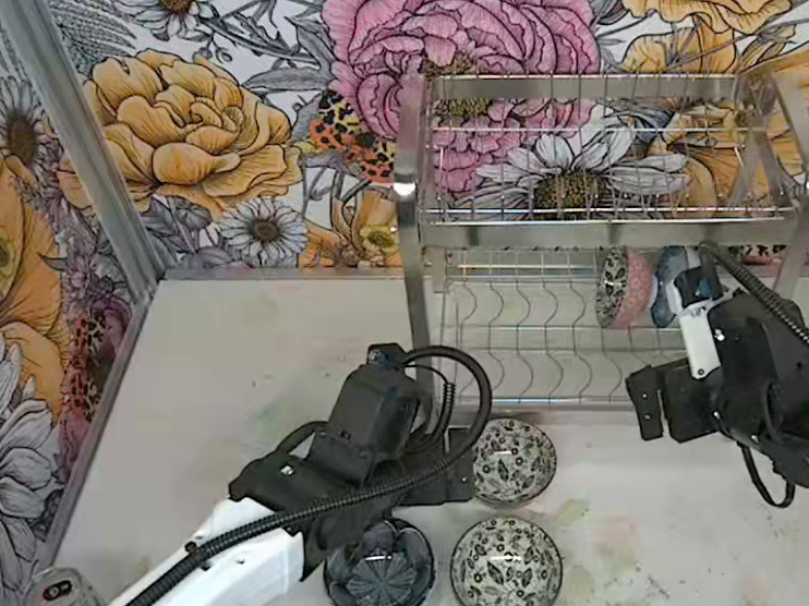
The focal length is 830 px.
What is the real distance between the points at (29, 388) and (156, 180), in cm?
33.4
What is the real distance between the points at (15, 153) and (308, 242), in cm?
39.6
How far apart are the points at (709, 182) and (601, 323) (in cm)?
24.9
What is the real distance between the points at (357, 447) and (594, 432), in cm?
48.9
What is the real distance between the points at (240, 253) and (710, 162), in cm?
69.6
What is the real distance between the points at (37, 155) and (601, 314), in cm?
72.9
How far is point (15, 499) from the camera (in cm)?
93.7
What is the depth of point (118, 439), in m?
1.040
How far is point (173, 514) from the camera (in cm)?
97.1
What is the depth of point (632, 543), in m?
0.963
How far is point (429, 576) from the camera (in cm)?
86.7
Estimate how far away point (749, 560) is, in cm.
94.9
